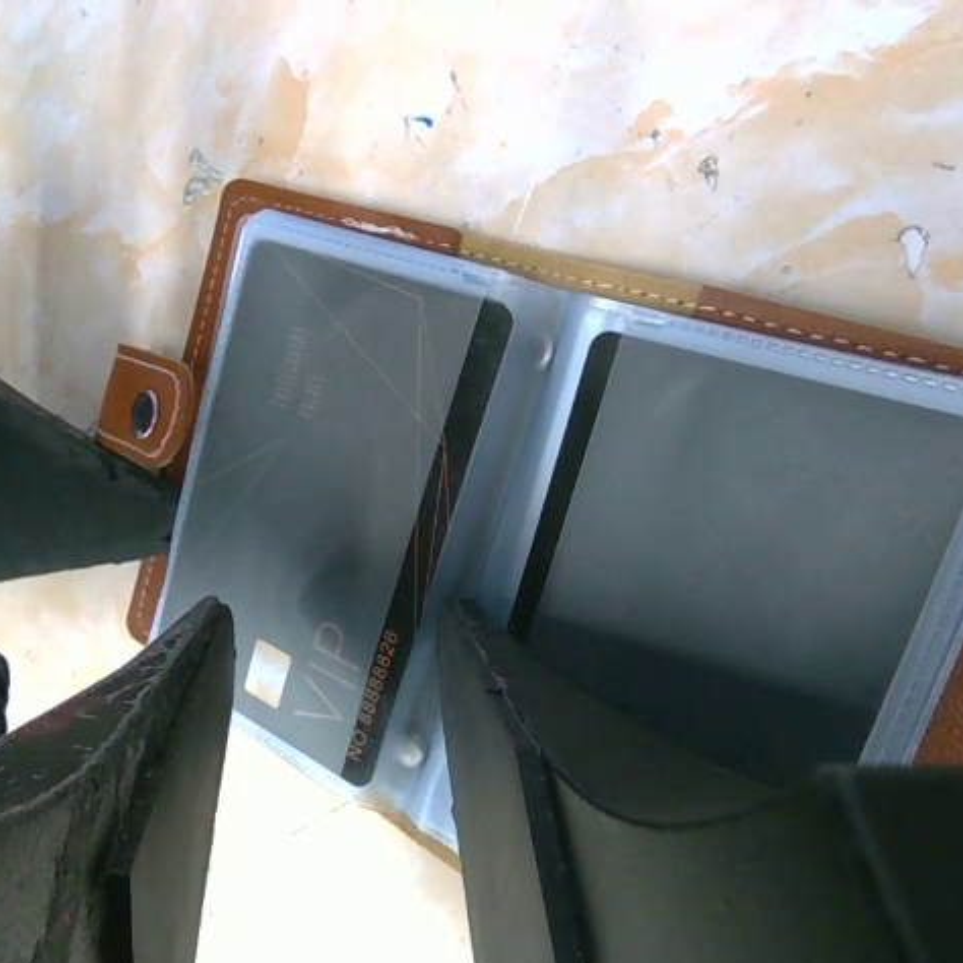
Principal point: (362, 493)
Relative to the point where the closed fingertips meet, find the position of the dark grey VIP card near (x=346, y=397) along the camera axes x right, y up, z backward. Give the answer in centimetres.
(0.1, 3.7, -0.5)
